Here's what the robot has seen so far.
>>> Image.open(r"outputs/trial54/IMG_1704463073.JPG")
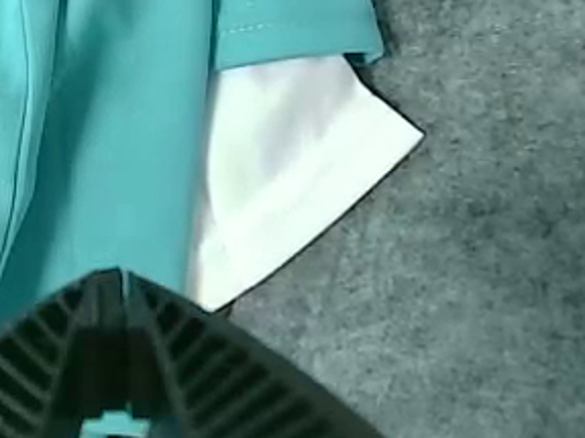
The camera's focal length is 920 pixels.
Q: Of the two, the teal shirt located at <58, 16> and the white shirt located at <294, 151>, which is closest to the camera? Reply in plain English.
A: The closer one is the teal shirt.
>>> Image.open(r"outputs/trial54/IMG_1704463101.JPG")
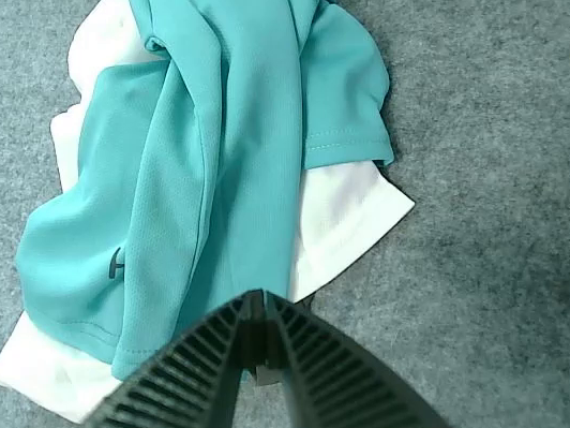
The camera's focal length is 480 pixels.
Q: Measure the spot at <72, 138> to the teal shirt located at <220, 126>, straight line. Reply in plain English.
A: The distance is about 99 millimeters.
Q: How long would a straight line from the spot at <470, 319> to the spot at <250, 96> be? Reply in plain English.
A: Looks like 154 millimeters.
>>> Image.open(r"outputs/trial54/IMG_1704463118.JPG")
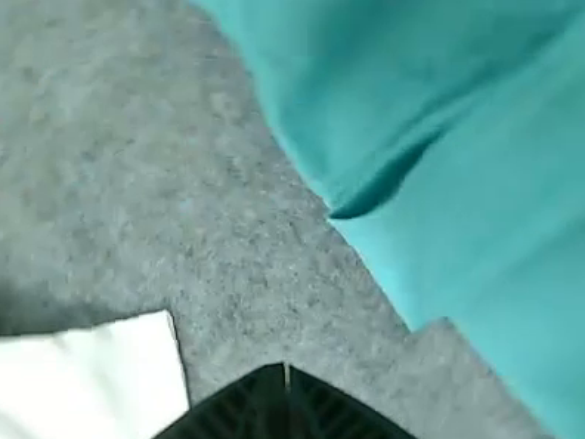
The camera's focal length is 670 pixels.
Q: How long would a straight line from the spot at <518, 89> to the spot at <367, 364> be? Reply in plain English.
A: Straight line: 109 millimeters.
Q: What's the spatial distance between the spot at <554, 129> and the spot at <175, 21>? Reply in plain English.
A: Close to 135 millimeters.
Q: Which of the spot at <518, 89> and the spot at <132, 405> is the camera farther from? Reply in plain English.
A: The spot at <132, 405> sits farther back.
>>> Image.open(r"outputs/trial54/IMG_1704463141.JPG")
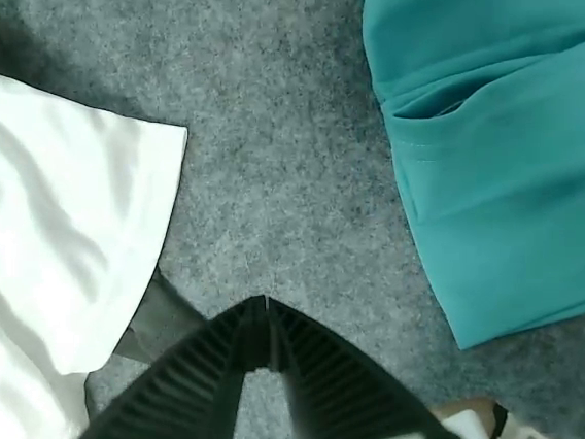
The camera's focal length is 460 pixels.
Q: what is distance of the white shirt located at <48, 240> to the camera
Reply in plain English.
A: 213 millimeters.
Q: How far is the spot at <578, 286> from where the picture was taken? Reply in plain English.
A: Roughly 212 millimeters from the viewpoint.
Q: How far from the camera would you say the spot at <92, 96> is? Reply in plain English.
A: Its depth is about 230 millimeters.
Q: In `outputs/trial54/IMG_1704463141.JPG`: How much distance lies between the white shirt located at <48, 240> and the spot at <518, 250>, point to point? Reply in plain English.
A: That's roughly 216 millimeters.
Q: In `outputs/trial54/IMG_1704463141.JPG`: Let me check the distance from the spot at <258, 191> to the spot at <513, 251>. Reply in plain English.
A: Straight line: 123 millimeters.
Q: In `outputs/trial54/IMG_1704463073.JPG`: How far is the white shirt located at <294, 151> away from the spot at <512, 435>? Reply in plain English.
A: About 92 millimeters, straight-line.
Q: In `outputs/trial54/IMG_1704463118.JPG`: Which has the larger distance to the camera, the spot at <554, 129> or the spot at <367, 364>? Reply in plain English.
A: The spot at <367, 364> is farther.
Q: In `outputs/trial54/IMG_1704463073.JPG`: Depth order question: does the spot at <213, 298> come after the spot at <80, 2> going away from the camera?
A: Yes.
